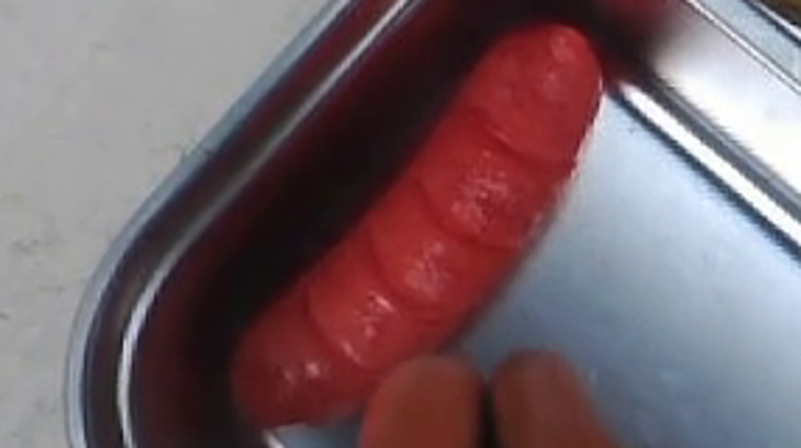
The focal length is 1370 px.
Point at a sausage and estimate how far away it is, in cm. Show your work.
Pixel: (438, 242)
Opposite edges: (270, 427), (594, 52)
Size in the image = sqrt((594 - 270)**2 + (427 - 52)**2) = 496 px
Physical size ~ 9.3 cm
Depth = focal length * physical size / size in the image = 1370 * 9.3 / 496 = 25.7 cm
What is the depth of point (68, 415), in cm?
21.2
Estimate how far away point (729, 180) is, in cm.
27.5
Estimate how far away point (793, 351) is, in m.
0.268
